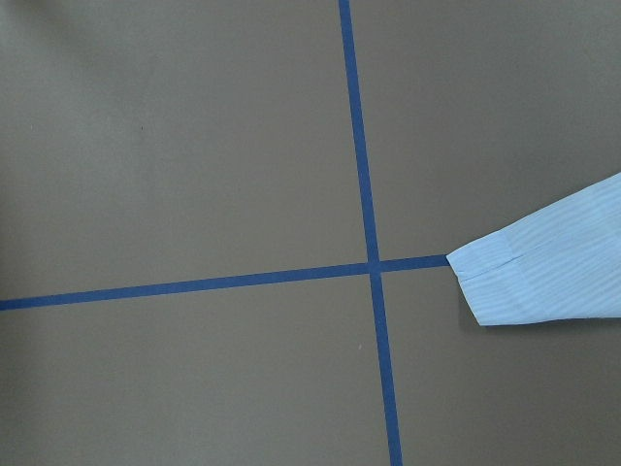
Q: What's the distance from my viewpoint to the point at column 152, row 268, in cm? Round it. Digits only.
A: 43
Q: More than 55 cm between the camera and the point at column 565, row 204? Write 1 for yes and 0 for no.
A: 0
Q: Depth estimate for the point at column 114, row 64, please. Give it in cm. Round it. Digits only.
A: 46
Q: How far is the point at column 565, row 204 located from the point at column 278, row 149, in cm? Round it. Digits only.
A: 25
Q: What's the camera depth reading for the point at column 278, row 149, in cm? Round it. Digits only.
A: 42
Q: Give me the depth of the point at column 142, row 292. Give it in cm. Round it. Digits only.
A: 43
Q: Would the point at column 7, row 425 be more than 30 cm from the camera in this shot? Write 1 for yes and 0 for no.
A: 1
